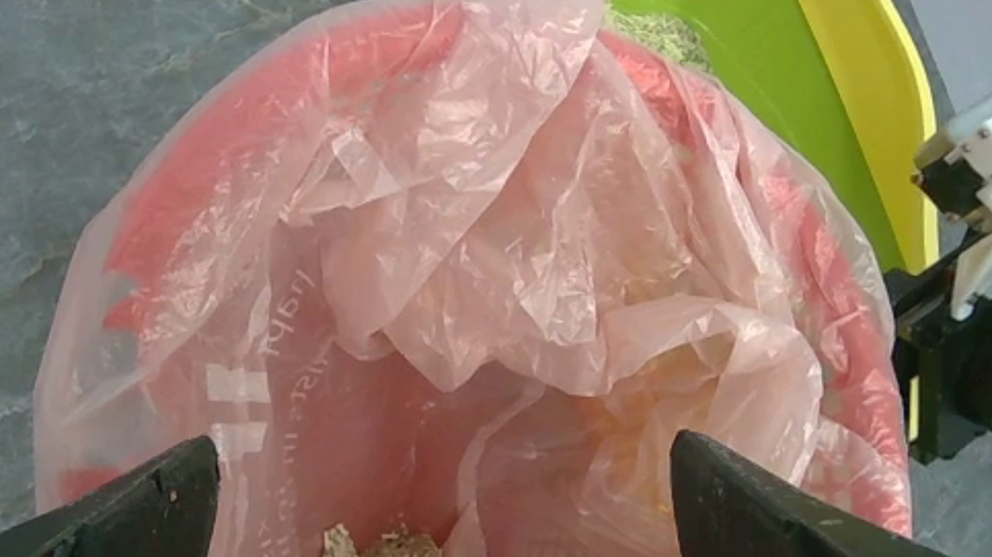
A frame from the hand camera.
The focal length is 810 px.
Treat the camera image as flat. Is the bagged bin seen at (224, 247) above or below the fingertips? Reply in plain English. In the camera image, the bagged bin seen at (224, 247) is above the fingertips.
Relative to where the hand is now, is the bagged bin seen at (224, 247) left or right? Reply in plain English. In this image, the bagged bin sits on the gripper's left.
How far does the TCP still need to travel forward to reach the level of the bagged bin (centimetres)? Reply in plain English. Along where the gripper points, the separation between its tips and the bagged bin is 5.6 centimetres.
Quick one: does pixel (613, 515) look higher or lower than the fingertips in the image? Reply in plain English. Pixel (613, 515) is lower in the image.
